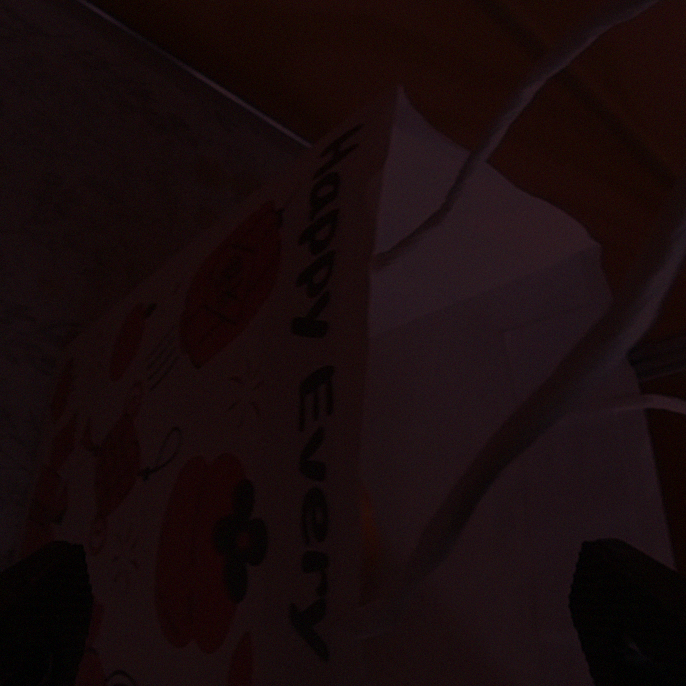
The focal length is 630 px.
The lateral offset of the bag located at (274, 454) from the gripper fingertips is 1.4 centimetres left.
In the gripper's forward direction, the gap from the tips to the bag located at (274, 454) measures 5.8 centimetres.
